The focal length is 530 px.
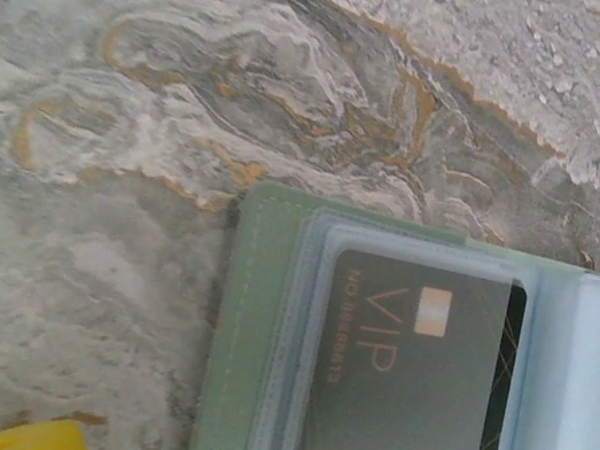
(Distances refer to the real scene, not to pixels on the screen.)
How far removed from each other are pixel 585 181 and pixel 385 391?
0.299ft

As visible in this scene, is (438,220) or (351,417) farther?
(438,220)

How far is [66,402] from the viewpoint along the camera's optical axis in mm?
108

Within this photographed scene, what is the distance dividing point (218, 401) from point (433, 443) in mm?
52

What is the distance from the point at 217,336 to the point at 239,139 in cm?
4.4

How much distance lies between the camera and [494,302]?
0.126 m

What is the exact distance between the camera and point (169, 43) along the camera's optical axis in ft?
0.388

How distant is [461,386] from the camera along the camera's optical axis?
122 mm

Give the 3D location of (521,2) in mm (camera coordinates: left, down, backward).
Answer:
(-63, -63, -148)

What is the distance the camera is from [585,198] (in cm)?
15.2

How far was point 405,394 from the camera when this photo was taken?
0.386 feet

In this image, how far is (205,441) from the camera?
0.364 ft

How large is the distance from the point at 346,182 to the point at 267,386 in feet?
0.169

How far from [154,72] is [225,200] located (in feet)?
0.101

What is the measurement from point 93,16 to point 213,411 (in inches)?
3.39

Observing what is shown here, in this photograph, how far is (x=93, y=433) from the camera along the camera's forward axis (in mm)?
109

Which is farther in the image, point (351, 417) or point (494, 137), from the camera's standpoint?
point (494, 137)

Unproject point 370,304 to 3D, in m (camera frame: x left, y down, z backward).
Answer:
(-0.016, 0.018, -0.115)

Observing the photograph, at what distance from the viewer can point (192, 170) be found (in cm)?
11.8

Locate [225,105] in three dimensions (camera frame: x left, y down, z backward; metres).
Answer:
(0.017, -0.027, -0.121)
